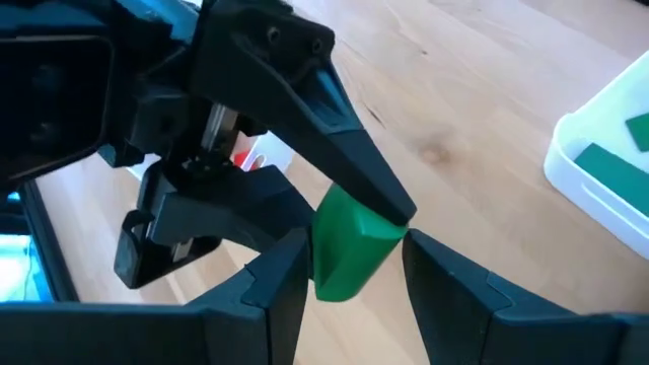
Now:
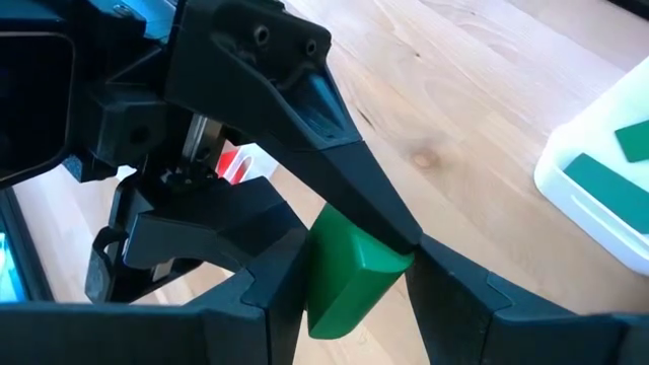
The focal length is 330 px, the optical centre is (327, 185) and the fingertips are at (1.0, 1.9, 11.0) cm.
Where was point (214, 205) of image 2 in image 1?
[230, 189]
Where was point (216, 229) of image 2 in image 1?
[233, 209]
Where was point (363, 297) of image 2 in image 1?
[365, 261]
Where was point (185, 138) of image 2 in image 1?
[204, 129]
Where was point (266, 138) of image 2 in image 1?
[277, 124]
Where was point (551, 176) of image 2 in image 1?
[561, 167]
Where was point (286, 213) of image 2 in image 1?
[295, 197]
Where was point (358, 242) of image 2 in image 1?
[359, 214]
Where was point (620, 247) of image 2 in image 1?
[634, 237]
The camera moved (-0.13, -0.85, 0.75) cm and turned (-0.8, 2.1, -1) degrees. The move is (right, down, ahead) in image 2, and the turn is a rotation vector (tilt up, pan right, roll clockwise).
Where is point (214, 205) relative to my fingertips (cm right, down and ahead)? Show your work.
Same point in image 1: (230, 189)
Lens distortion: small
Without the rotation = (230, 189) rotated by (0.8, -2.1, 1) degrees = (217, 183)
Shift in y = 183 - 205 = -22 px
Pixels from centre = 183 - 185 = -2 px
Depth = (focal length × move down - pixels from centre × move ahead) / shift = (330 × (-0.85) - (-2) × 0.75) / (-22) = (-280.5 - (-1.5)) / (-22) = -279 / (-22) = 12.7 cm
Right of the camera = (x - centre x) × depth / focal length = (214 - 327) × 12.7 / 330 = -4.3 cm
Down from the camera = (y - centre y) × depth / focal length = (205 - 185) × 12.7 / 330 = 0.8 cm
From the fingertips = (right, down, depth) - fingertips = (-4.3, 0.8, 12.7) - (1.0, 1.9, 11.0) = (-5.3, -1.1, 1.7) cm
If I closed now, would that point be between the fingertips? no
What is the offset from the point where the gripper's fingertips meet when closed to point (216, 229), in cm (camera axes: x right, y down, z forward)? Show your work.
Same point in image 1: (233, 209)
Lens distortion: small
Without the rotation = (233, 209) rotated by (0.8, -2.1, 1) degrees = (219, 203)
Shift in y = 203 - 229 = -26 px
Pixels from centre = 203 - 185 = 18 px
Depth = (focal length × move down - pixels from centre × move ahead) / shift = (330 × (-0.85) - 18 × 0.75) / (-26) = (-280.5 - 13.5) / (-26) = -294 / (-26) = 11.3 cm
Right of the camera = (x - centre x) × depth / focal length = (216 - 327) × 11.3 / 330 = -3.8 cm
Down from the camera = (y - centre y) × depth / focal length = (229 - 185) × 11.3 / 330 = 1.5 cm
From the fingertips = (right, down, depth) - fingertips = (-3.8, 1.5, 11.3) - (1.0, 1.9, 11.0) = (-4.8, -0.4, 0.3) cm
If I closed now, would that point be between the fingertips? maybe
